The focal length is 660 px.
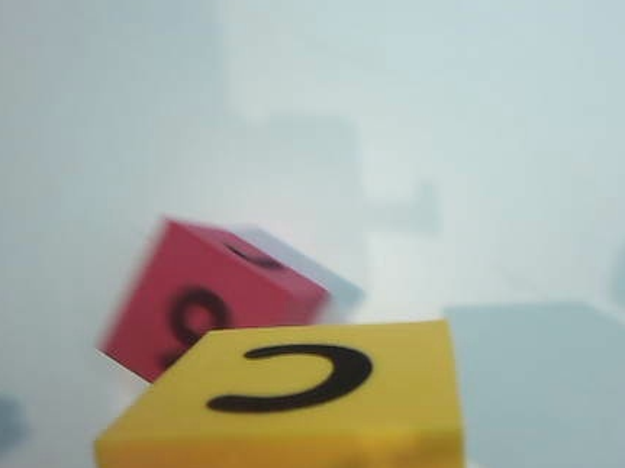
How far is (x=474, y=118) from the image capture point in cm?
23.9

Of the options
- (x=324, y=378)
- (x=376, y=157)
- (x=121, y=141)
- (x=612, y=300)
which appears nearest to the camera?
(x=324, y=378)

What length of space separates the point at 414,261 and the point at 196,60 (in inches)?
4.61

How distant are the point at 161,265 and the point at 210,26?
104 mm

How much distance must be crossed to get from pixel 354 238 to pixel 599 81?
103 mm

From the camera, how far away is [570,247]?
228 millimetres

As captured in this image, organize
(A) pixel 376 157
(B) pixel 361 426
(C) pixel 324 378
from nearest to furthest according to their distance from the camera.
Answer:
1. (B) pixel 361 426
2. (C) pixel 324 378
3. (A) pixel 376 157

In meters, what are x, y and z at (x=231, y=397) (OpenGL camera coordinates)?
(-0.012, -0.025, -0.099)

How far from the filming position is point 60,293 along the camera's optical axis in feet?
0.94

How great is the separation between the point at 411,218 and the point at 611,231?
0.07 m

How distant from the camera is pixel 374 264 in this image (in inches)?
9.79

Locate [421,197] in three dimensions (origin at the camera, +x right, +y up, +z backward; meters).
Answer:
(0.040, 0.014, -0.244)

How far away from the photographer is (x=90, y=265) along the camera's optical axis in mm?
283

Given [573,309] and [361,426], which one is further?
[573,309]

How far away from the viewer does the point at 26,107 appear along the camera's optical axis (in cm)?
29.1

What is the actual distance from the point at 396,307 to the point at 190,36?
0.13 meters

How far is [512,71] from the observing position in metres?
0.23

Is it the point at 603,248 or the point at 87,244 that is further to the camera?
the point at 87,244

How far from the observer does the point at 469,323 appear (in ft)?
0.78

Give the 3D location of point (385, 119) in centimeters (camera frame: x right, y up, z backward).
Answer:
(2.7, 4.3, -24.9)

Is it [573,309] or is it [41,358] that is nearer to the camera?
[573,309]

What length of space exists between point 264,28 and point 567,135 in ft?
0.40

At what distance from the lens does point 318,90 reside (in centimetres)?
25.6
